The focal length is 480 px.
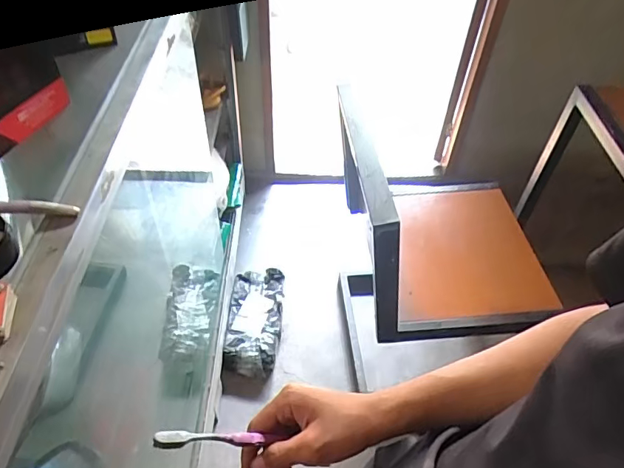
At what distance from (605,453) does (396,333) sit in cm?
92.8

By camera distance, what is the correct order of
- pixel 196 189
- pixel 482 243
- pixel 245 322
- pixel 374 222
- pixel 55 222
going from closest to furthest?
pixel 55 222 → pixel 374 222 → pixel 482 243 → pixel 245 322 → pixel 196 189

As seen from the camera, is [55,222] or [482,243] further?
[482,243]

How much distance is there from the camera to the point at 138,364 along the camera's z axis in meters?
1.352

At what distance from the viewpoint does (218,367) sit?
54.29 inches

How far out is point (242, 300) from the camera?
1573 mm

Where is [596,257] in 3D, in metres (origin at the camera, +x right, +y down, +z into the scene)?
(0.217, 0.018, 0.385)

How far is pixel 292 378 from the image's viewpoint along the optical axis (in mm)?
1520

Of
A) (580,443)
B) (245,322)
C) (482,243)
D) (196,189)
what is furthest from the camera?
(196,189)

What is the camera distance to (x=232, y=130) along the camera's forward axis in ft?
5.396

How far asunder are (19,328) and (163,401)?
3.494 feet

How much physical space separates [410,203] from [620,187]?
2.317 ft

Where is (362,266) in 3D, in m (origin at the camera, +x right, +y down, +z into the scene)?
(0.182, 0.116, 1.753)

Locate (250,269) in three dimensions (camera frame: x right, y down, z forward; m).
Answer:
(-0.219, 0.125, 1.696)

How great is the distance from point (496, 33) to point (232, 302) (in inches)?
42.17

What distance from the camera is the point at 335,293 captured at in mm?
1694

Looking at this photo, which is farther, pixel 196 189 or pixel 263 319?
pixel 196 189

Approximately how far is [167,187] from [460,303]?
114.0 centimetres

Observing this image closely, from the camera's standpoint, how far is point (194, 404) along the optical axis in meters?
1.404

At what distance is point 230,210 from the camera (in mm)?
1647

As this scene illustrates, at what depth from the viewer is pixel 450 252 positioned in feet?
4.140

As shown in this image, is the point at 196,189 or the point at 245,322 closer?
the point at 245,322

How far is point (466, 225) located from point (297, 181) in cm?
75.6
